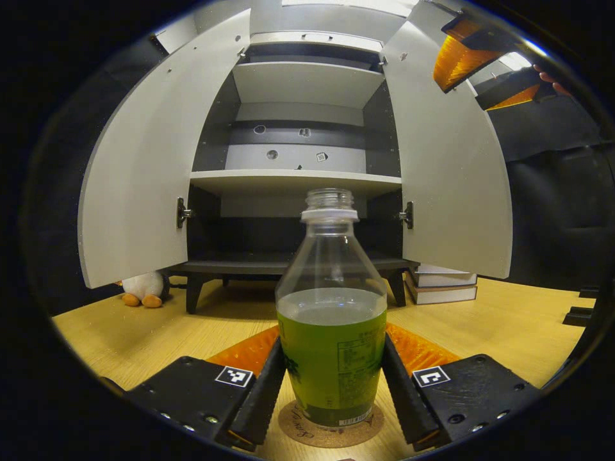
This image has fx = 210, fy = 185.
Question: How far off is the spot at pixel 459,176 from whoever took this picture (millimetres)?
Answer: 238 millimetres.

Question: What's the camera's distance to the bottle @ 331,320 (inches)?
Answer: 3.5 inches.

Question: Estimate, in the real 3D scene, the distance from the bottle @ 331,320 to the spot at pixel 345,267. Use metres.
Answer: 0.032 metres.

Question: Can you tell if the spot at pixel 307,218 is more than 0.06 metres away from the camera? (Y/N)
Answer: Y.

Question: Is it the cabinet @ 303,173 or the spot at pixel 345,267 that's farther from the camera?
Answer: The cabinet @ 303,173.

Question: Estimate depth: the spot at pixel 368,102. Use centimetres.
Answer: 58.5 centimetres.

